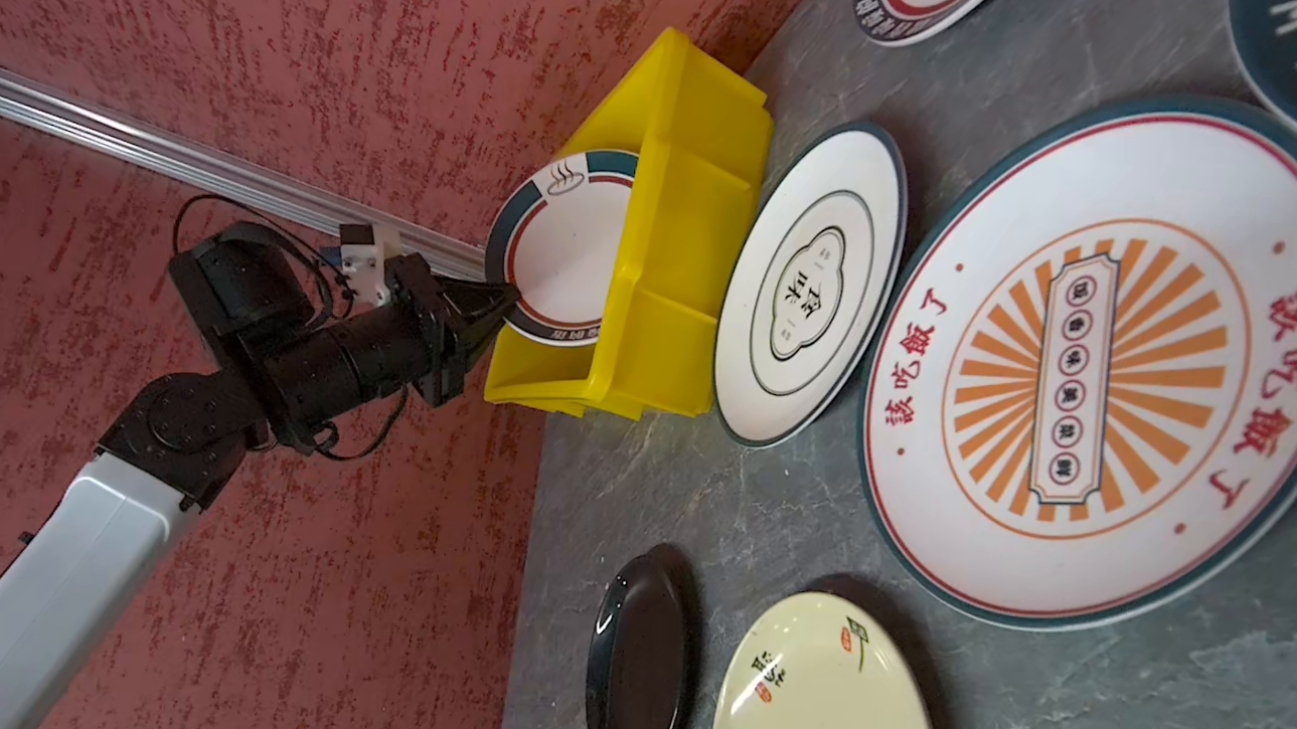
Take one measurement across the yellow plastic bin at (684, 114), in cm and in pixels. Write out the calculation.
Physical size ~ 24.3 cm
Edge pixels: (596, 408), (681, 33)
Apparent size = sqrt((681 - 596)**2 + (408 - 33)**2) = 385 px
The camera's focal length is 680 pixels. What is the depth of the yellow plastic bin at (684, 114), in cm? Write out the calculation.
Distance from the camera = focal length * physical size / apparent size = 680 * 24.3 / 385 = 42.9 cm
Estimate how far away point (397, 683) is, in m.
0.78
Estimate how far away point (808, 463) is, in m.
0.39
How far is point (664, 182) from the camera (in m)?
0.46
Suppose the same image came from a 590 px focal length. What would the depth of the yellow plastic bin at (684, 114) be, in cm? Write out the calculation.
Distance from the camera = focal length * physical size / apparent size = 590 * 24.3 / 385 = 37.2 cm
